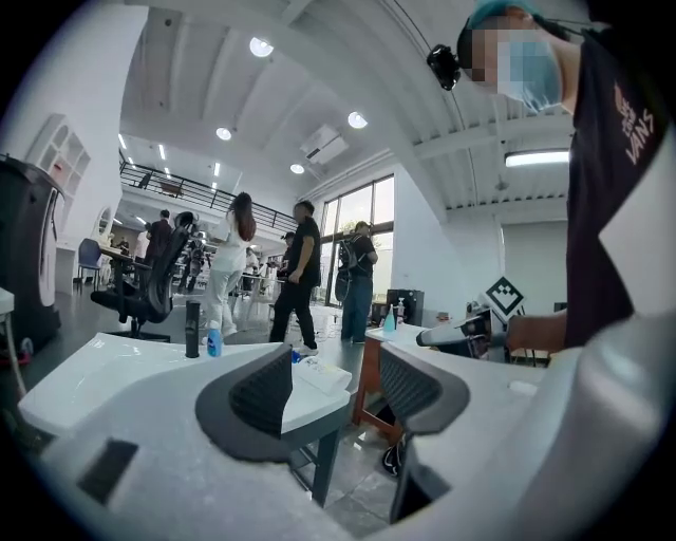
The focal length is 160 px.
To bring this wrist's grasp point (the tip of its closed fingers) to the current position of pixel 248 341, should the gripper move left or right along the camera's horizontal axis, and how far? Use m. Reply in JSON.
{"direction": "left", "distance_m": 1.019}

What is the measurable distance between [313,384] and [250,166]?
7586 mm

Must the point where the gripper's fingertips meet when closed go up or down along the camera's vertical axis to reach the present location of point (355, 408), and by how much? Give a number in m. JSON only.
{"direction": "down", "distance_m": 1.012}

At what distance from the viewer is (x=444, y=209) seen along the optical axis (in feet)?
9.057

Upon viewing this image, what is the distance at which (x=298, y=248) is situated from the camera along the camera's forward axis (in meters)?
1.520

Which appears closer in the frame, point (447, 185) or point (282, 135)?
point (447, 185)

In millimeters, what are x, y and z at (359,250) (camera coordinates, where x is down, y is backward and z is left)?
(-218, -2171, -306)

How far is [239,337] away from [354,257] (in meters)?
1.781

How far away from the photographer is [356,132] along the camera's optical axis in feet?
13.691

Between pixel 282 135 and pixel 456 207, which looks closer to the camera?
pixel 456 207

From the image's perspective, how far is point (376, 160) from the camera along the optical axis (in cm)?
435.5

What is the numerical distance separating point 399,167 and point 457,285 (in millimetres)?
3621

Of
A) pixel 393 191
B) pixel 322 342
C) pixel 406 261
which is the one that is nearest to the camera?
pixel 322 342

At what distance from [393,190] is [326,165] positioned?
3079mm

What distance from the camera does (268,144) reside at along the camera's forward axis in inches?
192.91

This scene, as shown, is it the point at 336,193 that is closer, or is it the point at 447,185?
the point at 447,185

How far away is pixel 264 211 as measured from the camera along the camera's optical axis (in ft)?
19.976

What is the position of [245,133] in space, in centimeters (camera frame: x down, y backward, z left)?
(-483.6, -431.0, 332.7)

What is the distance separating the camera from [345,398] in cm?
33.2

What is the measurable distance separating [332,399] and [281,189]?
7746mm

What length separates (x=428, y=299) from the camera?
3.069m

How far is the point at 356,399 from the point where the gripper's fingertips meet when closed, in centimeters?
128.0

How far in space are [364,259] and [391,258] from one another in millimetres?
2257

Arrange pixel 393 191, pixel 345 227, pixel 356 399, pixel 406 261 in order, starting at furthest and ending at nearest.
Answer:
1. pixel 345 227
2. pixel 393 191
3. pixel 406 261
4. pixel 356 399

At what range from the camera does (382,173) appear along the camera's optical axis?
187.14 inches

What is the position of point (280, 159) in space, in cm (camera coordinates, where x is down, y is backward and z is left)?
(-440.0, -559.7, 232.0)

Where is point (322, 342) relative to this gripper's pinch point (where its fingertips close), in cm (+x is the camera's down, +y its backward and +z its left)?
(96.8, -190.4, 20.5)
